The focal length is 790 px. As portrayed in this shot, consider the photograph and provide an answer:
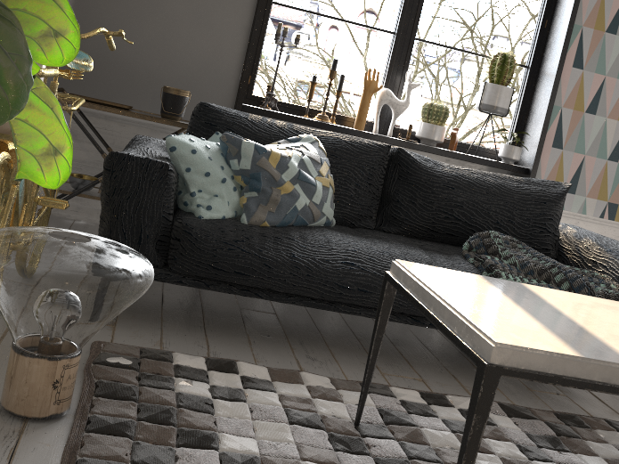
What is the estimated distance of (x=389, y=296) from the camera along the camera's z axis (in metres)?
2.23

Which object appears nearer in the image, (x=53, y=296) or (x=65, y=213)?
(x=53, y=296)

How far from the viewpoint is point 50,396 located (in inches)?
75.4

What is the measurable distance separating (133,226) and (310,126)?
2.18 meters

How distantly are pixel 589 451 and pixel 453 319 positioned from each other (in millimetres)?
1069

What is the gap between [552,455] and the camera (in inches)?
95.1

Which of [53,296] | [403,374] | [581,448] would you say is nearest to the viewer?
[53,296]

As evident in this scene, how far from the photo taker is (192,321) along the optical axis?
2950 millimetres

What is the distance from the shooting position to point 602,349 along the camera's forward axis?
5.60ft

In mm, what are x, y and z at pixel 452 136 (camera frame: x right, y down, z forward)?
(836, -559, 4586)

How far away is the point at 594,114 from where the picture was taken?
467cm

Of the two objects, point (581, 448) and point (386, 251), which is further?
point (386, 251)

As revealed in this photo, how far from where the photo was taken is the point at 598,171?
4.74m

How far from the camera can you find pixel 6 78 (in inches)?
43.8

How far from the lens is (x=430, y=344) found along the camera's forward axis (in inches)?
134

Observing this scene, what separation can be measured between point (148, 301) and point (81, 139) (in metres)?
1.47

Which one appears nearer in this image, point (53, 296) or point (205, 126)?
point (53, 296)

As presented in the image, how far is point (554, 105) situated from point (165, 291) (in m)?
2.64

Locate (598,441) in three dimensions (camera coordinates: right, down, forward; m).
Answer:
(0.95, 0.68, 2.64)

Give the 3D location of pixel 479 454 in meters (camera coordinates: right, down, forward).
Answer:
(0.48, 0.63, 2.29)

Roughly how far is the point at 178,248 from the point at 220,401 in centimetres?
66

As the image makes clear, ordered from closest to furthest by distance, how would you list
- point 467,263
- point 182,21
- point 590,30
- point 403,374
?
point 403,374 < point 467,263 < point 182,21 < point 590,30

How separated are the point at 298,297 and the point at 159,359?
0.57 m
